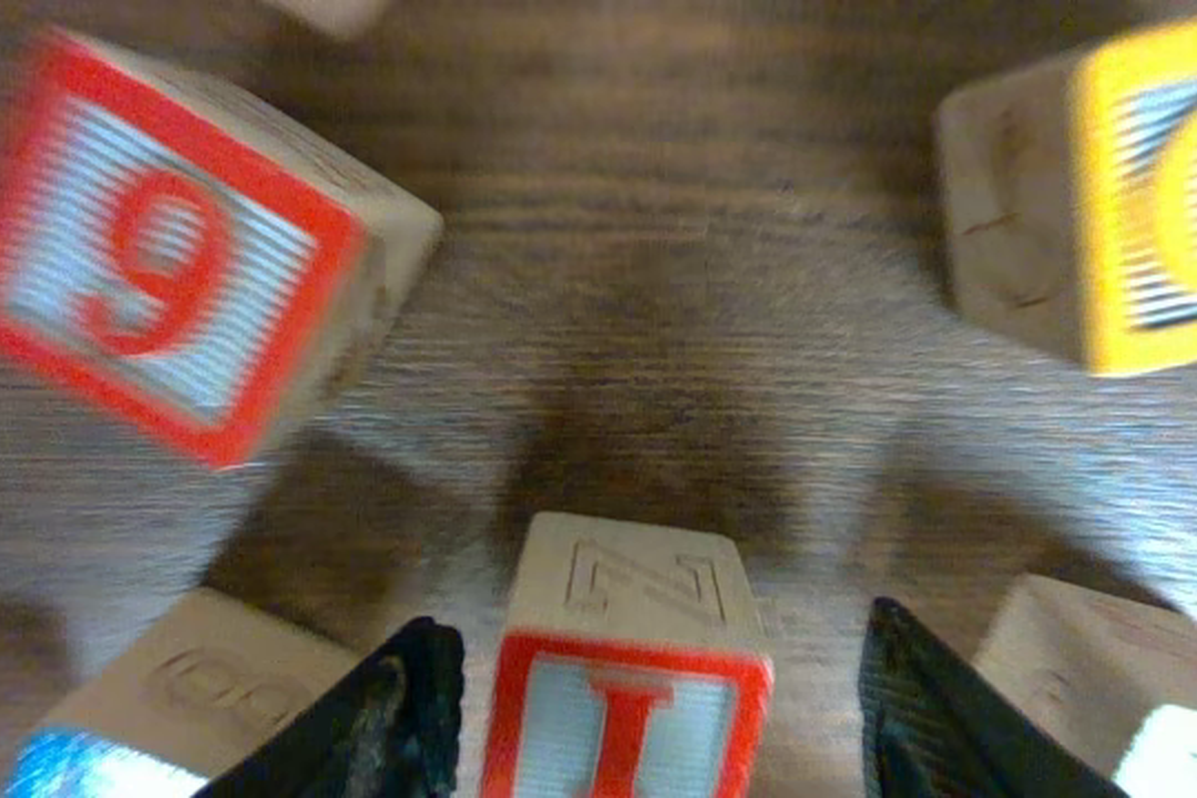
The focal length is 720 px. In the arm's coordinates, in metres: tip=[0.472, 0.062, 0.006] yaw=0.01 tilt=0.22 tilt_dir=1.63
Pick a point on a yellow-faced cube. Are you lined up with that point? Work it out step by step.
Yellow-faced cube: pixel (1144, 156)
Where the gripper would land: (626, 654)
Gap right in the image ≈ 0.046 m
Gap up in the image ≈ 0.062 m
Image right, in the arm's axes = (cos(yaw), sin(yaw)) = (cos(0.01), sin(0.01)) = (1.000, 0.010)
Image up, in the arm's axes = (-sin(yaw), cos(yaw)) = (-0.010, 1.000)
Move = gap right × image right + gap up × image up = 0.046 × (1.000, 0.010) + 0.062 × (-0.010, 1.000) = (0.045, 0.062) m
Goal = tip + move = (0.472, 0.062) + (0.045, 0.062) = (0.517, 0.124) m
Length of the move = √(0.045² + 0.062²) = 0.077 m
Lined up (within 0.02 m)? 0.077 ≥ 0.02, so no
